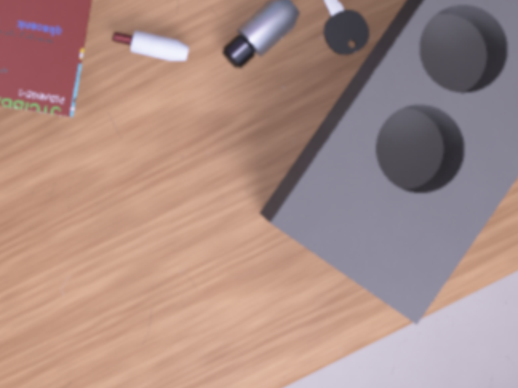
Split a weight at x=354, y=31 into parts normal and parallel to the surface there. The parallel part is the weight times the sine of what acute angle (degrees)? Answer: 1
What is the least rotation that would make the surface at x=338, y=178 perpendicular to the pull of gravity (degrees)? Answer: 0
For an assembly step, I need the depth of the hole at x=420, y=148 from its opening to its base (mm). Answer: 36
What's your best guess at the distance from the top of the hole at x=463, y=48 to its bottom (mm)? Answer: 31
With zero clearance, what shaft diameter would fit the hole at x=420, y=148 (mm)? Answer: 42
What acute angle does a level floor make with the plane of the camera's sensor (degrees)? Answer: 5
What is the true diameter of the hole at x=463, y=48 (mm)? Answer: 42
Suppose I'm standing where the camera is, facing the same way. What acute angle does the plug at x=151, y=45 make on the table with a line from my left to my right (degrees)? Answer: 13
